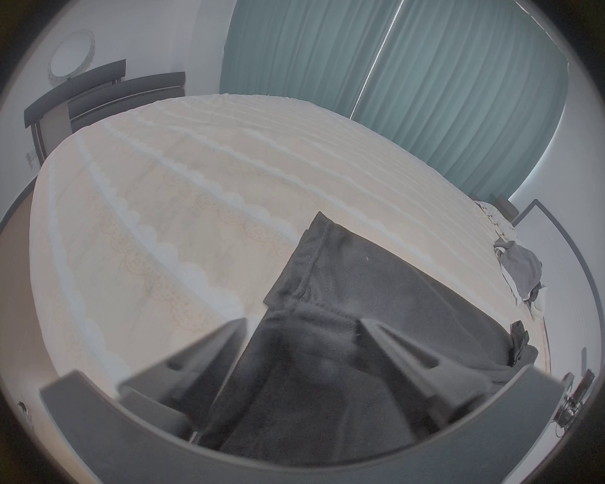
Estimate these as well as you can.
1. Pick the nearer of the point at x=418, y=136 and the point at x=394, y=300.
point at x=394, y=300
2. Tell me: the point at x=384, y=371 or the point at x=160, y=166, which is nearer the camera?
point at x=384, y=371
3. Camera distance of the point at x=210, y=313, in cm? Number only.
8.3
